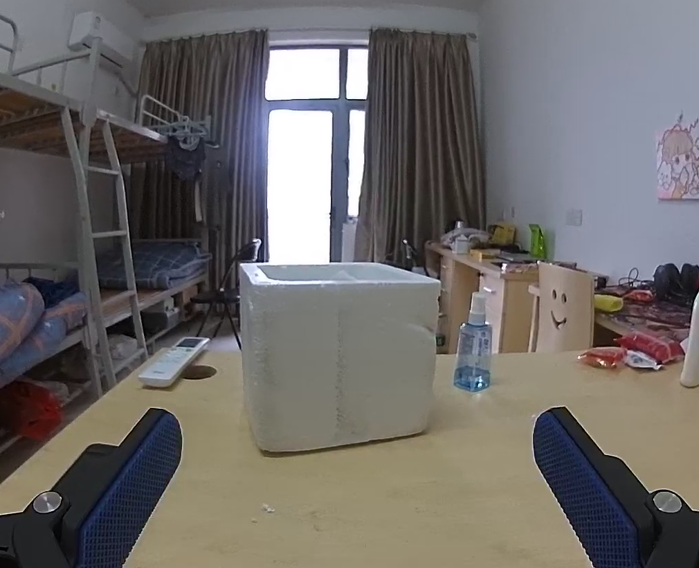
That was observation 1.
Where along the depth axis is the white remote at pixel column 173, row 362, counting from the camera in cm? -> ~55.5 centimetres
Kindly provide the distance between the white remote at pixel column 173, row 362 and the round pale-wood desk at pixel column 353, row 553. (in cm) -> ~40.0 centimetres
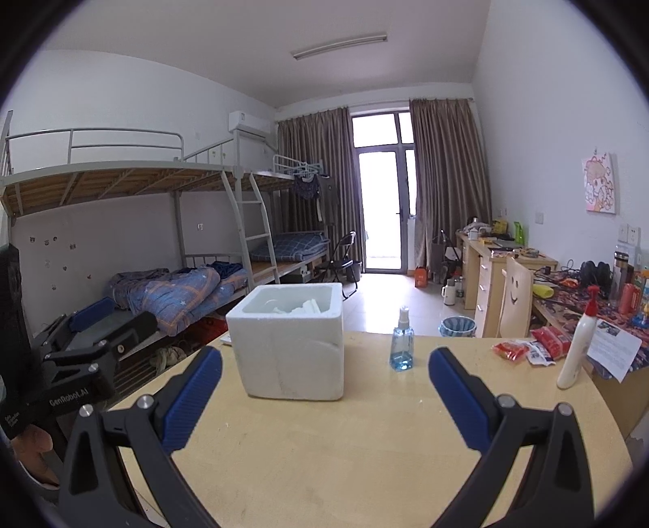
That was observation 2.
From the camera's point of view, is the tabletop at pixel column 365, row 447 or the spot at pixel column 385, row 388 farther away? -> The spot at pixel column 385, row 388
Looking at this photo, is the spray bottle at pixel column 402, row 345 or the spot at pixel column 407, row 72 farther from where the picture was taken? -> The spot at pixel column 407, row 72
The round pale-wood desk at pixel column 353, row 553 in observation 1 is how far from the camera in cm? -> ~24.9 centimetres
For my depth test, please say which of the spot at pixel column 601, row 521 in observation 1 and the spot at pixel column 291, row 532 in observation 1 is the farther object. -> The spot at pixel column 291, row 532 in observation 1
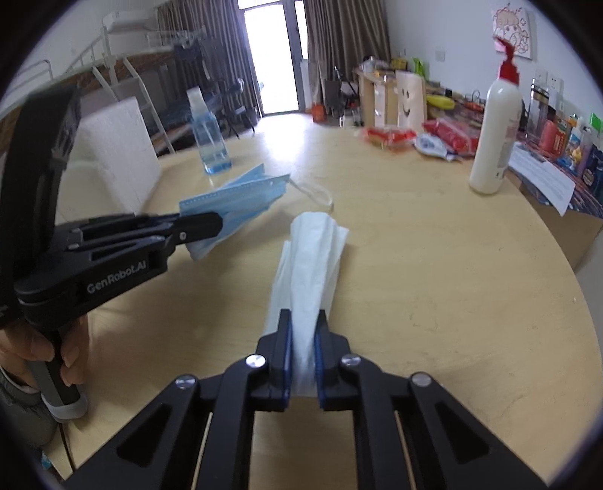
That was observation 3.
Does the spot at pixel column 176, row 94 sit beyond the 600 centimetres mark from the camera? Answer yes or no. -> No
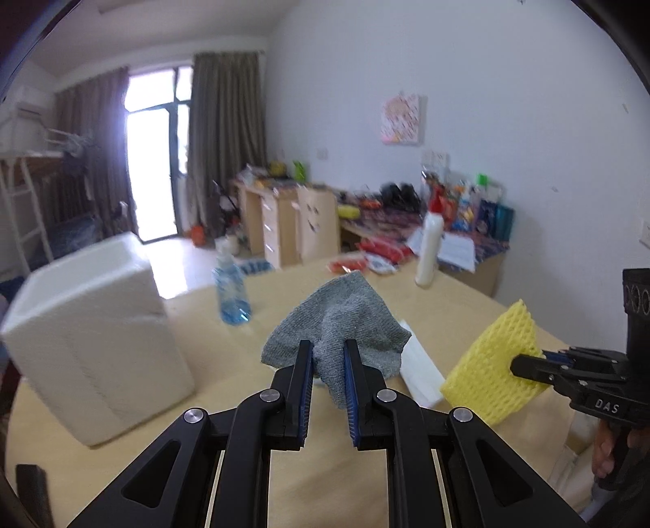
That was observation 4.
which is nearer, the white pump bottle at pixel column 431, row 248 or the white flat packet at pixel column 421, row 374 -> The white flat packet
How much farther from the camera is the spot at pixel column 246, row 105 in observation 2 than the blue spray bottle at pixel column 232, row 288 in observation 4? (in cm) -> 275.6 centimetres
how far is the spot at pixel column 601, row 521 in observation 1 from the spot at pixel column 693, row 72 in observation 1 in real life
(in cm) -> ~173.7 centimetres
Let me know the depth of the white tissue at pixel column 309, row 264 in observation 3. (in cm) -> ~12.1 centimetres
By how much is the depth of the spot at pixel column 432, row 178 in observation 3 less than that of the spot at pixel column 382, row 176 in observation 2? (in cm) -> 334.7 centimetres
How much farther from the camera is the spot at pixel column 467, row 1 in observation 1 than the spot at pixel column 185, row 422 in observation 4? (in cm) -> 326.6 centimetres
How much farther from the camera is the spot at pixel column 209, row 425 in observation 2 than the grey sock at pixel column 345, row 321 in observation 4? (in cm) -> 18.7 centimetres
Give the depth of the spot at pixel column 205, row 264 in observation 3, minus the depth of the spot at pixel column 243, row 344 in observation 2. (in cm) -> -18.2 centimetres
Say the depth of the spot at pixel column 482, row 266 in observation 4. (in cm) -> ~83.5 centimetres
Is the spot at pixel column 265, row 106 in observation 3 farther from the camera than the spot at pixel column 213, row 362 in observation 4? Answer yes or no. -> Yes
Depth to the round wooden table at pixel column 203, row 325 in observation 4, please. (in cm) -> ~35.3 centimetres
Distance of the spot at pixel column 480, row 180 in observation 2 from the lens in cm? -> ~283.1 centimetres
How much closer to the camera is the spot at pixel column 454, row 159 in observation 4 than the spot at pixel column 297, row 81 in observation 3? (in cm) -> 176.0 centimetres
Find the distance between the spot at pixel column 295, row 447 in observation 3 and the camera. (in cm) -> ~8.9 centimetres
